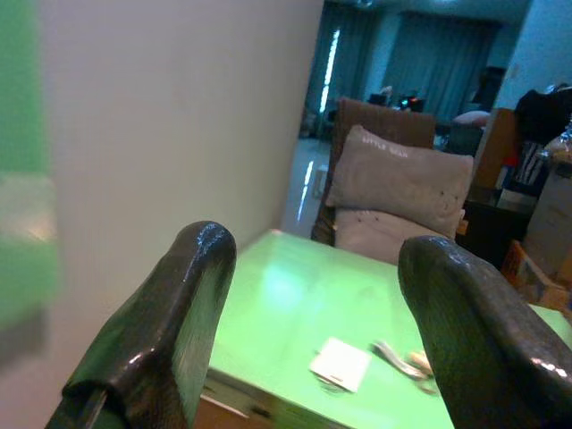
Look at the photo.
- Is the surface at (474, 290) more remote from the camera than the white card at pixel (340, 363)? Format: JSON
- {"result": false}
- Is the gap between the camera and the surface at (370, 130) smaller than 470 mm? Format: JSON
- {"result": false}
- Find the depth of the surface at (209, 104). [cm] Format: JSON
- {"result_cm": 44.8}
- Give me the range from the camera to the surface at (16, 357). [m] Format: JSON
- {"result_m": 0.275}
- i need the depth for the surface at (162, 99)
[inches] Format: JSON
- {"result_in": 14.2}
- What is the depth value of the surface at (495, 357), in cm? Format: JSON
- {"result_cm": 6.2}
